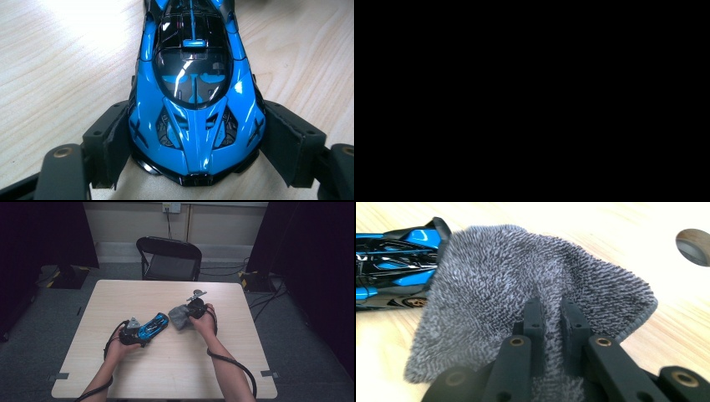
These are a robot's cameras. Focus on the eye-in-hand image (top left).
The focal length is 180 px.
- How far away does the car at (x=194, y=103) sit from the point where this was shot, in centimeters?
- 7.7 centimeters
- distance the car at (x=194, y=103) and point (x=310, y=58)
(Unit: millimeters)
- 117 millimeters
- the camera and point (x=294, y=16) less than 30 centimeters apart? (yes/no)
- Yes
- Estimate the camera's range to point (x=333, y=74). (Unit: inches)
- 5.1 inches
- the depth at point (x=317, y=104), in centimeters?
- 11.8 centimeters
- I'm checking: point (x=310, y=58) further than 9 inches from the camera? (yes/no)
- No
